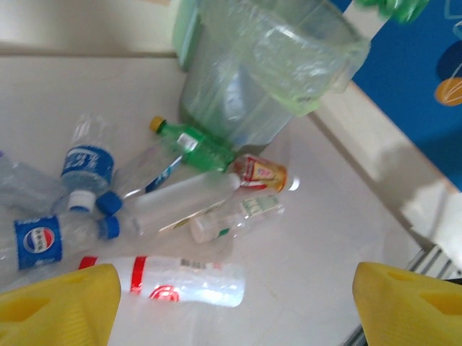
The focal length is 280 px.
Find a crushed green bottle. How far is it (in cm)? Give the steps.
Position in the image: (204, 154)
Edge pixels: (151, 120), (226, 168)
Apparent span = √((226 − 151)² + (168 − 120)²) = 89 px
Real span ≈ 15.8 cm
Depth = focal length × real span / apparent span = 280 × 15.8 / 89 = 49.7 cm
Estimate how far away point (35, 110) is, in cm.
46.1
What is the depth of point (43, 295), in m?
0.072
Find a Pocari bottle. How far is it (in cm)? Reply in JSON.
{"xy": [89, 163], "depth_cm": 37.5}
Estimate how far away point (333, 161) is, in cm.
73.2
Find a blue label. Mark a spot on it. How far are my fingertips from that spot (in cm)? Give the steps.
Where the fingertips would meet: at (236, 278), depth ≈ 9.4 cm
Blue label: at (37, 234), depth ≈ 30.5 cm
Forward = object depth − fingertip depth = 30.5 − 9.4 = 21.1 cm
Right of the fingertips ≈ -21.2 cm
Down from the fingertips ≈ 3.3 cm
Straight-line distance = √(forward² + right² + down²) = √(21.1² + (-21.2)² + 3.3²) = 30.1 cm
